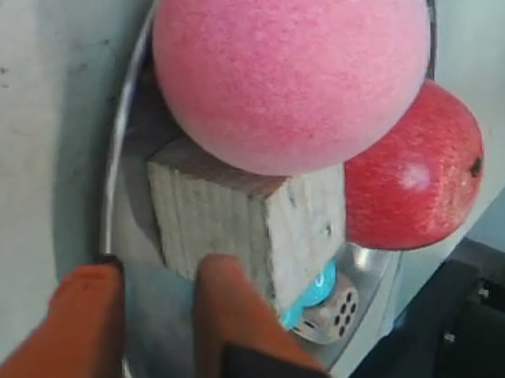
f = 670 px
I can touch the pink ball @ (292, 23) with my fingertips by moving 1 inch to the right, 2 inches up and 2 inches forward.
